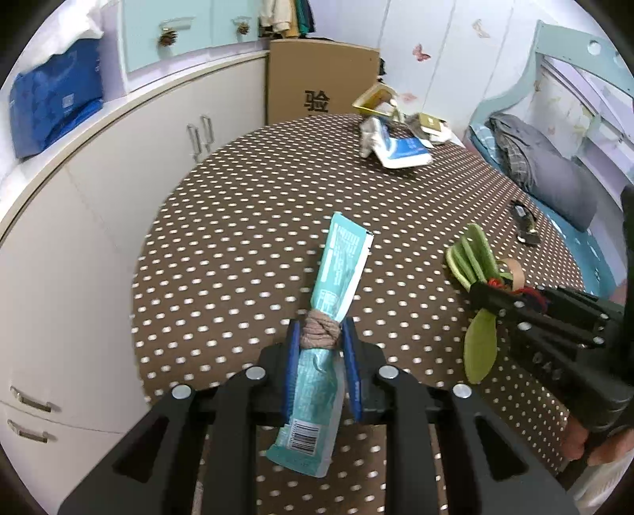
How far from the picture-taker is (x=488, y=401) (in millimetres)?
121

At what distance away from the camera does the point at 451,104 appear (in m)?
1.23

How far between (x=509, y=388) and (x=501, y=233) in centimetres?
18.3

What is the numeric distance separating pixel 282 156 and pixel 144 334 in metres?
0.23

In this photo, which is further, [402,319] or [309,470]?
[402,319]

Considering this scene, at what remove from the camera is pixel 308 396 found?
0.312 ft

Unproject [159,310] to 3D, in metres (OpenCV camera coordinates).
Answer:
(-0.109, 0.031, 0.139)

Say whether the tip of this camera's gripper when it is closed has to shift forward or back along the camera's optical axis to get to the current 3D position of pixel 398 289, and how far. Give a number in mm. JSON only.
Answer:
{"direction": "forward", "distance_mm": 40}

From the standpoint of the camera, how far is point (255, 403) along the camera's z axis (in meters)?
0.06

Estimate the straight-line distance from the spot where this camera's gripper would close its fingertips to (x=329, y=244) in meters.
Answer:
0.05

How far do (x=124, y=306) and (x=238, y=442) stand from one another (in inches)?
21.67

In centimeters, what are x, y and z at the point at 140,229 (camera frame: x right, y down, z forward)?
(-39.2, -7.7, 42.4)

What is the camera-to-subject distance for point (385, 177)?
25.6 cm

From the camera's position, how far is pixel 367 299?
163 millimetres

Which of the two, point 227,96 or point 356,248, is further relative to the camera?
point 227,96

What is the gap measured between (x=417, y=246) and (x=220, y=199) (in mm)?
182

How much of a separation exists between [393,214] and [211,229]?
16.3 centimetres

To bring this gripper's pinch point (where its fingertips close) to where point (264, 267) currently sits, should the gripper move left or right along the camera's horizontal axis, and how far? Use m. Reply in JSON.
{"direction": "left", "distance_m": 0.039}

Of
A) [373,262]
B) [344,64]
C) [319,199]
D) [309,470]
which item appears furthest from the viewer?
[344,64]

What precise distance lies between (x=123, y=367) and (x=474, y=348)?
2.128 ft

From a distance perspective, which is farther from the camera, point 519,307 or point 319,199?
point 319,199

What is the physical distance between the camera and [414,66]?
1092mm

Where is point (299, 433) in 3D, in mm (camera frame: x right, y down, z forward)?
(-8, 70, 83)

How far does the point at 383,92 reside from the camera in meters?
0.28

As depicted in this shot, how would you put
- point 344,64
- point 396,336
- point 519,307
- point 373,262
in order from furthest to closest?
1. point 344,64
2. point 373,262
3. point 396,336
4. point 519,307

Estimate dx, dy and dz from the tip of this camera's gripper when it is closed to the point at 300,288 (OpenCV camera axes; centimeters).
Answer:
(-1.3, -1.9, 3.2)

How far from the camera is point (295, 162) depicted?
0.26 m
